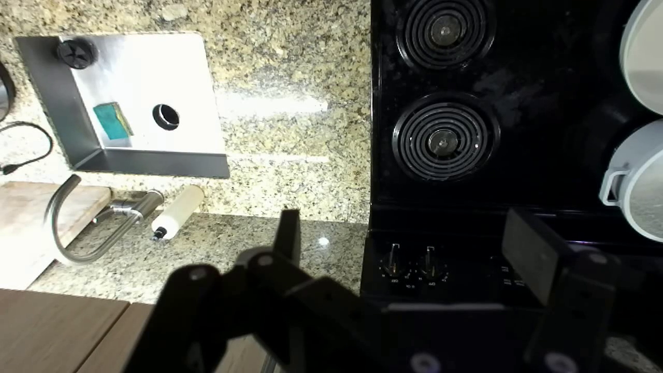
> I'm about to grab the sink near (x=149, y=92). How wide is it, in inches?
Something like 17.4 inches.
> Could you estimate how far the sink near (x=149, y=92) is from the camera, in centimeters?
The camera is 94.5 centimeters from the sink near (x=149, y=92).
